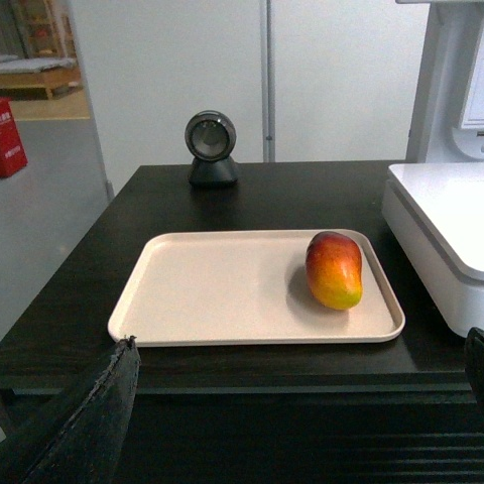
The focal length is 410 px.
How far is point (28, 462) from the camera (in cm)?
6.4
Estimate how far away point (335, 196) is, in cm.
71.0
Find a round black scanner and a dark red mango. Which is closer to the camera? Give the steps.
Round black scanner: at (211, 147), depth ≈ 73.8 cm
Dark red mango: at (335, 269), depth ≈ 41.9 cm
Depths: 41.9 < 73.8
Closer to the camera: dark red mango
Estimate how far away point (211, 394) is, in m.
0.375
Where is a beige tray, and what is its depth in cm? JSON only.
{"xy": [224, 288], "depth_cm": 48.2}
